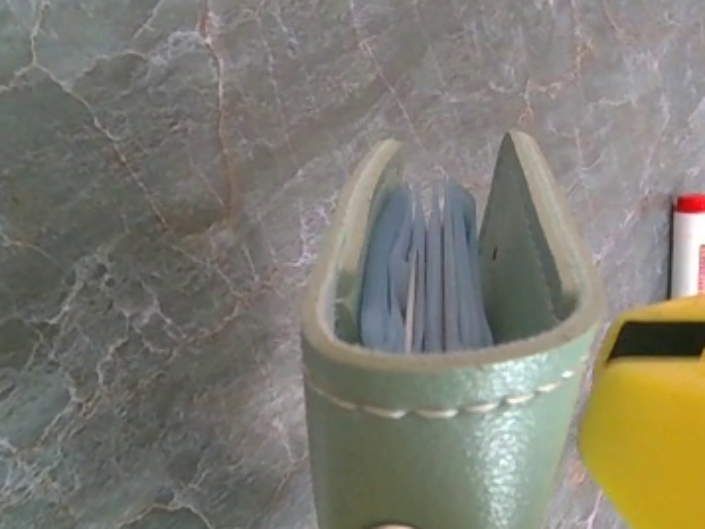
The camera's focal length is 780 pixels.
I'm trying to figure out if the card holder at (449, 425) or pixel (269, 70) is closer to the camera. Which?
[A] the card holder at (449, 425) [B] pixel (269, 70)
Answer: A
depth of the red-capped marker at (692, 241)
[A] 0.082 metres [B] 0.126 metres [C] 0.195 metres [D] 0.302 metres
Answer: D
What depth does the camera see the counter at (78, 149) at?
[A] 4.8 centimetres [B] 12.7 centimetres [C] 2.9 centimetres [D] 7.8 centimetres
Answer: B
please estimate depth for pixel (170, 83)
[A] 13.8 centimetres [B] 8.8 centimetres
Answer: A
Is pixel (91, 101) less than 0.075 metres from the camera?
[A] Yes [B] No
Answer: B
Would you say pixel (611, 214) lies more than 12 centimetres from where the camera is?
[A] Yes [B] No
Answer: A
